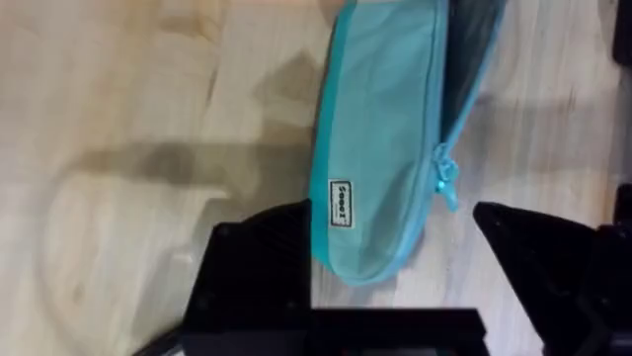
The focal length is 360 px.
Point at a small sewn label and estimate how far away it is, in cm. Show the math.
Position in the image: (341, 198)
Edges: (341, 180), (341, 226)
Size in pixels = 226 − 180 = 46 px
Actual size ≈ 3.3 cm
Distance = focal length × actual size / size in pixels = 360 × 3.3 / 46 = 25.8 cm
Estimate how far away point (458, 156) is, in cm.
32.6
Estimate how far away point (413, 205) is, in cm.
22.0
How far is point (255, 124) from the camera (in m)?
0.282
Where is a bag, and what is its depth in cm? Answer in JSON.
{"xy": [391, 119], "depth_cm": 22.6}
